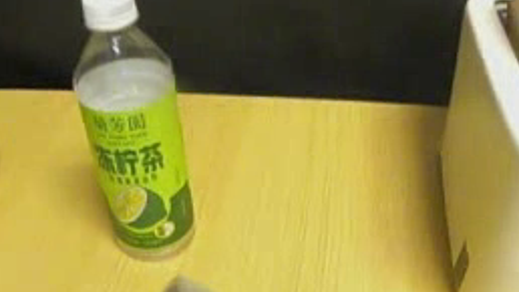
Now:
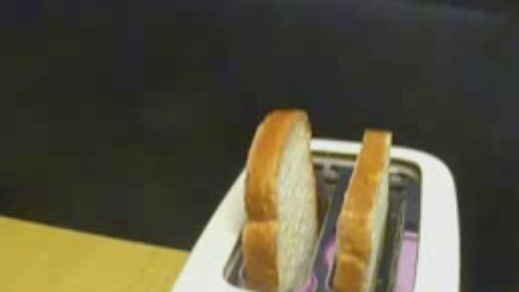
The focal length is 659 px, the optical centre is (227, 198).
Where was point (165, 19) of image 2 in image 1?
out of view
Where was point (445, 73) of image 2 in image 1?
out of view
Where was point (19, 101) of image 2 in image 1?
out of view
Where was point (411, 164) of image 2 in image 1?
out of view
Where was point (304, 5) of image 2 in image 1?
out of view
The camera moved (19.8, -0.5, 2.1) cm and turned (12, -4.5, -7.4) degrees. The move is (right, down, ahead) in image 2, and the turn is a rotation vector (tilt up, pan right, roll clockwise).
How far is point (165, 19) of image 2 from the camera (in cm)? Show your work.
Match in image 1: out of view, so can't triangulate
Depth ≈ 54.4 cm
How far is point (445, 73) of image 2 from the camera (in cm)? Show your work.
Match in image 1: out of view, so can't triangulate
Depth ≈ 51.9 cm
